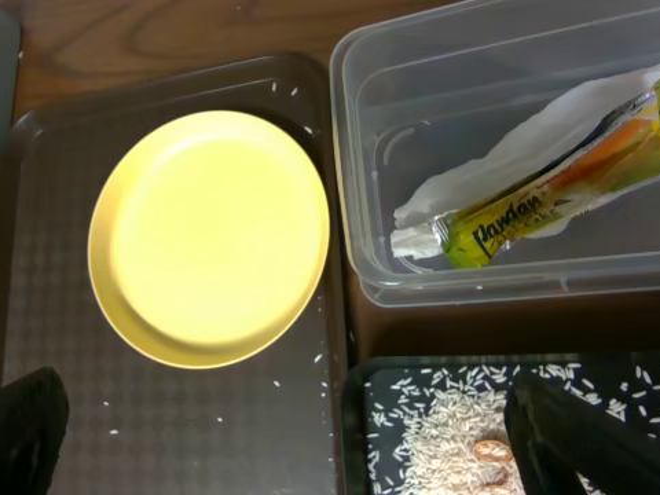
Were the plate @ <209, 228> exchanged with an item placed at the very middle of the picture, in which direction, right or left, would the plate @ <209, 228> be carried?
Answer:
Right.
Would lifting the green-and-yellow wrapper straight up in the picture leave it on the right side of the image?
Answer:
Yes.
